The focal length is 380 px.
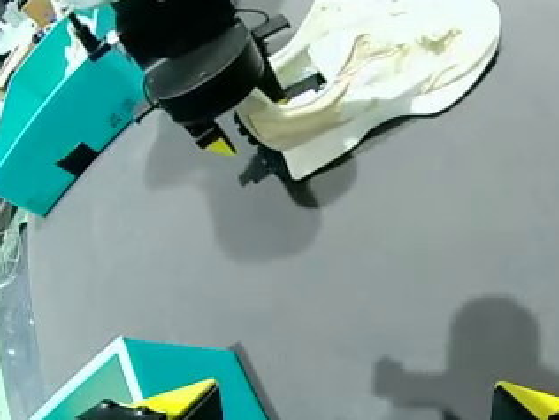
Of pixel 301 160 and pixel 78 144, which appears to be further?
pixel 78 144

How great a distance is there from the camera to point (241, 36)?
202 millimetres

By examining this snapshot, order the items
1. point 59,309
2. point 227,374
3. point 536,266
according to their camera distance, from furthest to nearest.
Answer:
point 59,309 → point 227,374 → point 536,266

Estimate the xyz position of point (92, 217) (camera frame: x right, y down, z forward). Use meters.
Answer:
(-0.286, 0.003, 0.519)

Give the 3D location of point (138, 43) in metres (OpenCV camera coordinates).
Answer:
(-0.094, -0.105, 0.210)

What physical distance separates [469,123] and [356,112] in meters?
0.11

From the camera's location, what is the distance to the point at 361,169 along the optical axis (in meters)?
0.35

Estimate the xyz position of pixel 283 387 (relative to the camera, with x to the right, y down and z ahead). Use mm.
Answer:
(-2, 154, 305)

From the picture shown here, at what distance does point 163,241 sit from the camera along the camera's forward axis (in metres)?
0.43

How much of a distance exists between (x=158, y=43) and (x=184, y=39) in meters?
0.02

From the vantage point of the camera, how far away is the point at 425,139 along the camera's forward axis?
33.3 cm

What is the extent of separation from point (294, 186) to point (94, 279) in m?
0.31

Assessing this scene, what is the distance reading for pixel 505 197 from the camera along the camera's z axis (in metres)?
0.28

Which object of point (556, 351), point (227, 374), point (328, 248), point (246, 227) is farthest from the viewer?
point (246, 227)

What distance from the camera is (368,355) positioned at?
28.4cm

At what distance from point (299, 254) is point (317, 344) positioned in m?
0.08

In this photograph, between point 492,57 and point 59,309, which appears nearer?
point 492,57

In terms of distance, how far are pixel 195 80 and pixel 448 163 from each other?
0.766ft

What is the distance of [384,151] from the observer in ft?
1.14

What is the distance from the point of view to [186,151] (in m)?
0.47

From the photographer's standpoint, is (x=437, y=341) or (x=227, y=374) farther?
(x=227, y=374)

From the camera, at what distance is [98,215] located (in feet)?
1.68

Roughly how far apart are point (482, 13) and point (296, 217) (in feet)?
0.91
